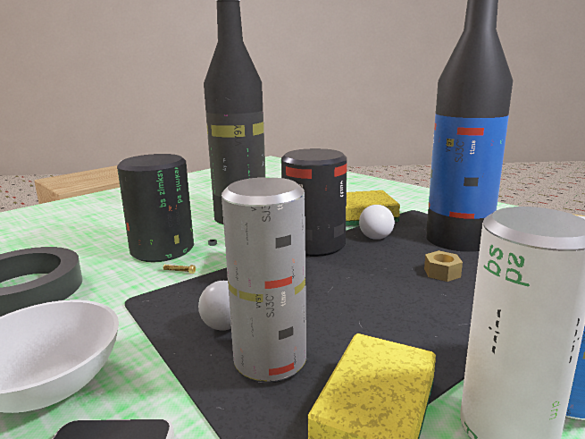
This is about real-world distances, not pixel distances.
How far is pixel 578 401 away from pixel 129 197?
424 mm

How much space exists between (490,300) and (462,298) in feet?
0.632

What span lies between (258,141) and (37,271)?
0.971 feet

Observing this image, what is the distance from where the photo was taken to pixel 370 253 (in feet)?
1.658

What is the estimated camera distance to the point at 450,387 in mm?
302

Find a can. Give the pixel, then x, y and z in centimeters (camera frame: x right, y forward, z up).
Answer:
(527, 330), at (11.4, 21.6, -5.4)

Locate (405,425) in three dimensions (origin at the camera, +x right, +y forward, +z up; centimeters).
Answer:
(6.0, 23.8, -10.8)

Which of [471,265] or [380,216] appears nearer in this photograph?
[471,265]

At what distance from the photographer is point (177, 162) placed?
19.02 inches

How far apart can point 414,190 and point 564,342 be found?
21.40 inches

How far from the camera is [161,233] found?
487mm

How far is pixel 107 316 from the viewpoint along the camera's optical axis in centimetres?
33.8

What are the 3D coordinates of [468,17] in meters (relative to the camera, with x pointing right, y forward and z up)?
(0.182, 0.450, 0.209)

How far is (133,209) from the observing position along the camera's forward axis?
0.479 m

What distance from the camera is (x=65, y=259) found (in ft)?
1.493

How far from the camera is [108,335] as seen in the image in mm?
332

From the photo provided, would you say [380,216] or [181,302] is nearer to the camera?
[181,302]

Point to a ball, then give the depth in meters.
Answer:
(376, 222), 0.520 meters

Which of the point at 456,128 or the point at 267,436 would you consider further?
the point at 456,128
